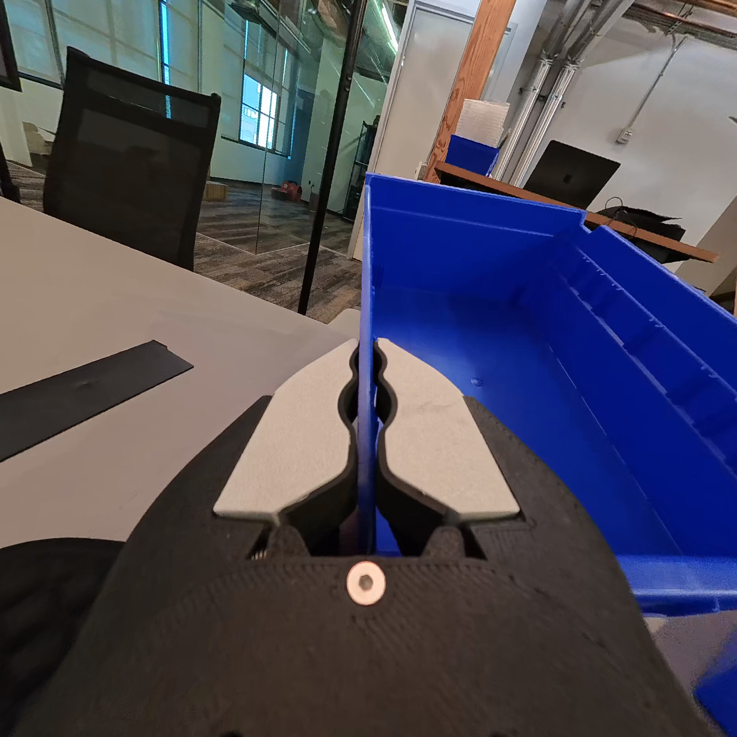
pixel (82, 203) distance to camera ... 81.9 cm
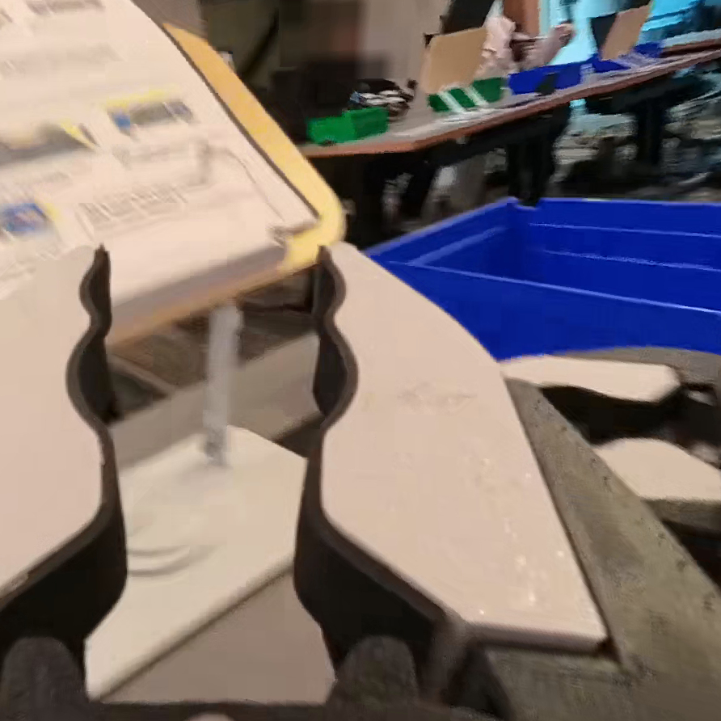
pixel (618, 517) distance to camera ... 8.2 cm
